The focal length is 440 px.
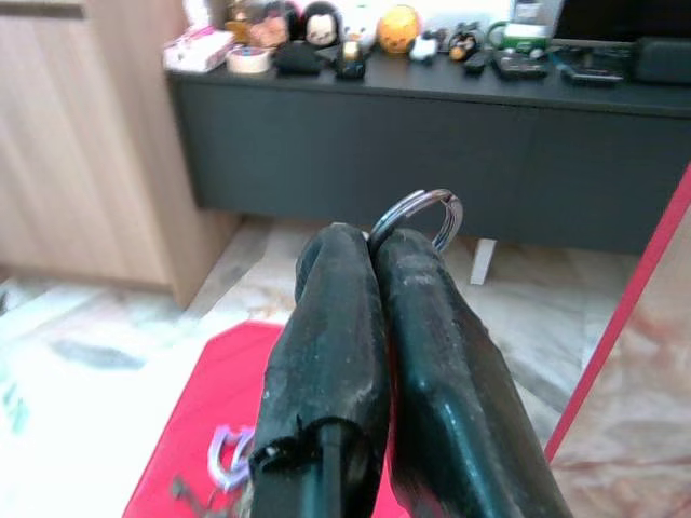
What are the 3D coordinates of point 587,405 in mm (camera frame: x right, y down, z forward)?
(235, 144, 406)

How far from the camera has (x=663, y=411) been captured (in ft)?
1.293

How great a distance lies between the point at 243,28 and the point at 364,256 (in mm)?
1210

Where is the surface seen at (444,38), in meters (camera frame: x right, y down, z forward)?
(0.273, -0.559, 1.124)

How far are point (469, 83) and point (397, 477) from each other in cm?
96.8

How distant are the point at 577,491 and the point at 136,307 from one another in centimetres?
107.4

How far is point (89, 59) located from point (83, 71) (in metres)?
0.029

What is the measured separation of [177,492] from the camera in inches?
14.57

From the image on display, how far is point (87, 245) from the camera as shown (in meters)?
1.067

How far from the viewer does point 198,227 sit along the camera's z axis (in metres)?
1.164

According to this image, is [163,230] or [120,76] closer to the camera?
[120,76]

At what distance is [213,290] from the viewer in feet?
4.023

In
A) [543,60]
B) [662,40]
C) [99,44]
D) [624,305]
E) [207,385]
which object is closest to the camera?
[624,305]

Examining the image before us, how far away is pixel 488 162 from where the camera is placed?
934 millimetres

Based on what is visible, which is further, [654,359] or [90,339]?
[90,339]

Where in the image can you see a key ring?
(420, 210)

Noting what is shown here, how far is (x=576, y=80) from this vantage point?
2.978ft

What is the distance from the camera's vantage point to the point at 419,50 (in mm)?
1029
